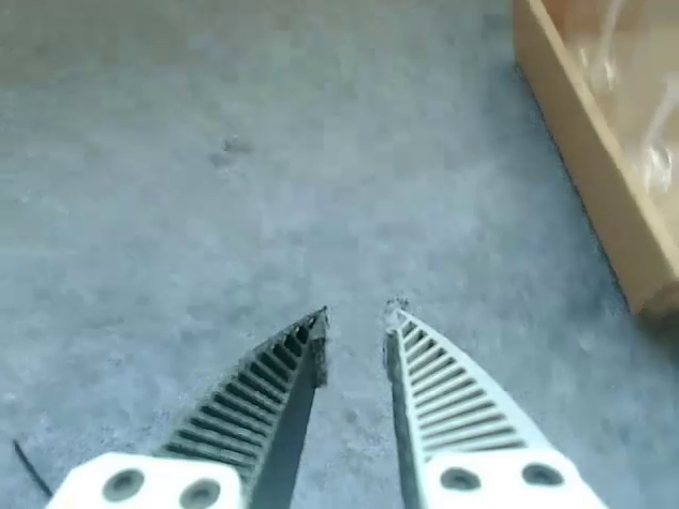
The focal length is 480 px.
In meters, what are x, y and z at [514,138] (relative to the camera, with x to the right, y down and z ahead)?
(0.086, -0.057, 0.240)

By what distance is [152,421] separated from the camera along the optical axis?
0.213 m

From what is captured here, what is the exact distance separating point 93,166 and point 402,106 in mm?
178

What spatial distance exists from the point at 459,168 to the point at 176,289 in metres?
0.151

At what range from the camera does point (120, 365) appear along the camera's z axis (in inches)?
8.89

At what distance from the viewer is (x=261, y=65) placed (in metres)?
0.289

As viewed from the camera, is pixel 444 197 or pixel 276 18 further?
pixel 276 18

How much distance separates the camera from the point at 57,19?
340mm

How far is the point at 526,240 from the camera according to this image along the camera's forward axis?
0.218 meters

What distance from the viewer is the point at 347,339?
21.3 cm

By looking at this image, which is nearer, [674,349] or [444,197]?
[674,349]

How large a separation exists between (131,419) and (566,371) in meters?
0.185

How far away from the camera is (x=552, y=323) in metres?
0.201

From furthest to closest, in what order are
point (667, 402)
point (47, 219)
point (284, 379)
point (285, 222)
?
point (47, 219) → point (285, 222) → point (667, 402) → point (284, 379)

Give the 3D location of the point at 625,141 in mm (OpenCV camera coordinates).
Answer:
(134, -53, 227)

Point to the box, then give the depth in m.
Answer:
(592, 174), 0.202 m

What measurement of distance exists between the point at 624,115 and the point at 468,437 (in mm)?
211

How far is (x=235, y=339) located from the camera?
22.2cm
